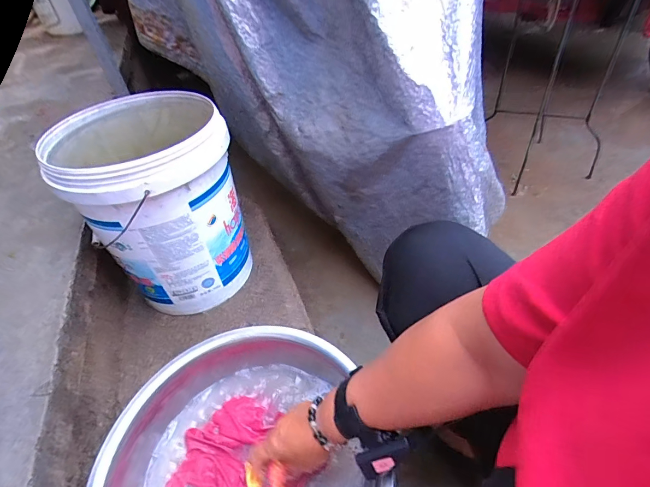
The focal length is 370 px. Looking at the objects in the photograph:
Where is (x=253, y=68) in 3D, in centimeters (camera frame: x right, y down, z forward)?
(-15.4, -37.8, 78.9)

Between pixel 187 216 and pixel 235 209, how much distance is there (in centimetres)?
13.9

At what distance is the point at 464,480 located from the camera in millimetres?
657

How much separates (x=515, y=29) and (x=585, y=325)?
195.0 cm

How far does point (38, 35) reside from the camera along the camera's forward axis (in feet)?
5.98

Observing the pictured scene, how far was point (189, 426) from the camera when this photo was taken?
58.0 centimetres

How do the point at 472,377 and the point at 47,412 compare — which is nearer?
the point at 472,377

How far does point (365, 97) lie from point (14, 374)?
66.6 cm

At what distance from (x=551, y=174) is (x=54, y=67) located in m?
1.96

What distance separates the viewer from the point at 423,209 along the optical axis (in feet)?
2.24

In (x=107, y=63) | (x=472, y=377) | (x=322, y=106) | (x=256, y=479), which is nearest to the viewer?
(x=472, y=377)

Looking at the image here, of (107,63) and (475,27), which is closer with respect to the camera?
(475,27)

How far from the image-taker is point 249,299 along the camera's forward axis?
811mm

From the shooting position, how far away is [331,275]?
107.0 cm

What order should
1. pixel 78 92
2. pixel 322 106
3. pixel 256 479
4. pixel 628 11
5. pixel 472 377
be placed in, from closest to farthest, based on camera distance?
pixel 472 377 < pixel 256 479 < pixel 322 106 < pixel 78 92 < pixel 628 11

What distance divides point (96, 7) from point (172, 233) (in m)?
2.17

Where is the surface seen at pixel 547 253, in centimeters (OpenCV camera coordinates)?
(16.0, 0.7, 26.3)

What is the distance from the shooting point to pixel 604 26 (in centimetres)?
155.0

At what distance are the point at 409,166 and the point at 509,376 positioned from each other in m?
0.42

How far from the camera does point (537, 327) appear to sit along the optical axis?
23.7 centimetres

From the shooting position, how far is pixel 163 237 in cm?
62.8

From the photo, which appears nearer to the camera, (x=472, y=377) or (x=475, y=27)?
(x=472, y=377)

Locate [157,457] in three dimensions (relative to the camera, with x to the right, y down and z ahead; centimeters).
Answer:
(-25.4, 32.4, 55.2)
